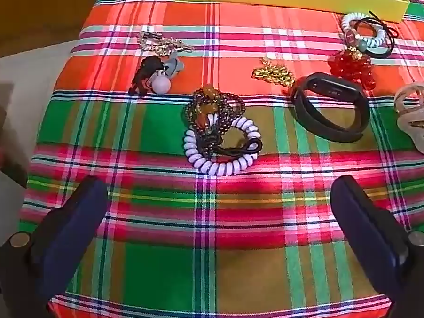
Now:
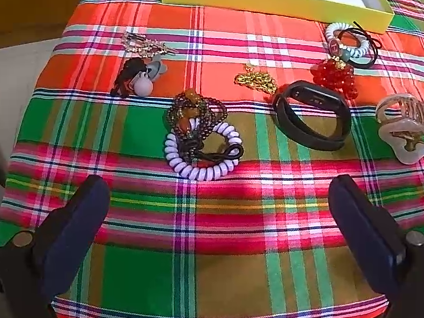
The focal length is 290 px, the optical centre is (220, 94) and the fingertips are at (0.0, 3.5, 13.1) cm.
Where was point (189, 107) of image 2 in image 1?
[208, 103]
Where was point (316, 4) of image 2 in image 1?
out of view
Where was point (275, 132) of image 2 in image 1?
[294, 125]
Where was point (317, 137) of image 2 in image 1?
[335, 129]
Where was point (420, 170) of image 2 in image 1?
out of view
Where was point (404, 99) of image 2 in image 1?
[422, 88]
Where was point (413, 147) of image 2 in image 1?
out of view
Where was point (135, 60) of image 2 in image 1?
[152, 58]
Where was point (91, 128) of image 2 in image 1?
[110, 127]
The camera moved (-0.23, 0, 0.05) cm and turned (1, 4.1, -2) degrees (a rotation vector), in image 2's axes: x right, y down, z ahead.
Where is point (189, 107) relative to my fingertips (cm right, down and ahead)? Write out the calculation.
Same point in image 1: (208, 103)
Lens distortion: small
Corrected for the turn = (208, 103) rotated by (-1, -4.1, 2) degrees = (187, 107)
Disparity in x = 187 − 189 = -2 px, too small to triangulate
Estimated depth ≈ 21.8 cm
Right of the camera = (x − centre x) × depth ÷ focal length = (189 − 220) × 21.8 ÷ 290 = -2.3 cm
Down from the camera = (y − centre y) × depth ÷ focal length = (107 − 94) × 21.8 ÷ 290 = 1.0 cm
From the fingertips = (right, down, depth) − fingertips = (-2.3, 1.0, 21.8) − (0.0, 3.5, 13.1) = (-2.3, -2.5, 8.7) cm
Would closing now pinch that exact spot? no
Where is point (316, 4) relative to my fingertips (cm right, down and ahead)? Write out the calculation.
Same point in image 1: out of view, so can't triangulate
Estimated depth ≈ 30.0 cm
Right of the camera ≈ 10.8 cm
Down from the camera ≈ -10.1 cm
From the fingertips = (right, down, depth) − fingertips = (10.8, -10.1, 30.0) − (0.0, 3.5, 13.1) = (10.8, -13.6, 16.9) cm
Would closing now pinch that exact spot? no
